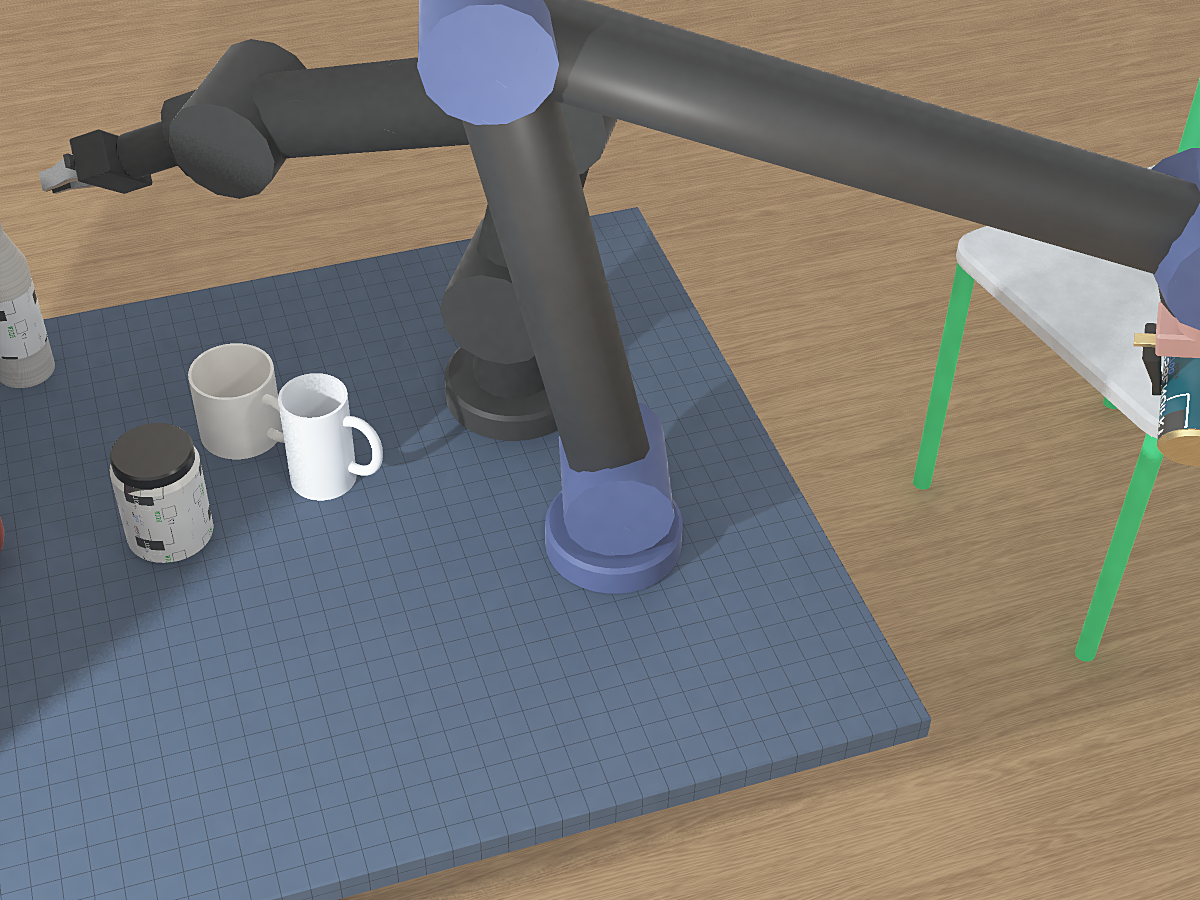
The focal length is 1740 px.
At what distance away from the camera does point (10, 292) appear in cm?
174.3

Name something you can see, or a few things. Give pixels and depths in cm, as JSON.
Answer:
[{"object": "jar", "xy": [160, 492], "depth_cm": 158.7}]

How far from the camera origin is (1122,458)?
2723 mm

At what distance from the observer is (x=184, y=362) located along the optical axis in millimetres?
1859

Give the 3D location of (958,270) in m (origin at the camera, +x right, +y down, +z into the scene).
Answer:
(0.489, -0.245, 2.377)

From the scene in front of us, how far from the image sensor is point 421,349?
1880 millimetres

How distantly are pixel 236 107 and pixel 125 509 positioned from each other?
1.294ft

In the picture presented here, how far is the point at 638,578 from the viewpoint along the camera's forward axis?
1.624 metres

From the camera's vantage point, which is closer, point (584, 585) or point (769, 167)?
point (584, 585)

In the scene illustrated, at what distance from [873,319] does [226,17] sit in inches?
61.17

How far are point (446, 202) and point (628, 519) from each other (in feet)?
5.570

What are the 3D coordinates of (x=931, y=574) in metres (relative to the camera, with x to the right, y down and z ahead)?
(0.484, 0.182, 2.545)

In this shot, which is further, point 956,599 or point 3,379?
point 956,599

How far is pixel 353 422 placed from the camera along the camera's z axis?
65.43 inches

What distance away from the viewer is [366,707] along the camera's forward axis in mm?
1539

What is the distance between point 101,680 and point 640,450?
0.523 m

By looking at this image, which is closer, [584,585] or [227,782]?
[227,782]

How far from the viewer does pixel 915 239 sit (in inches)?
122.51
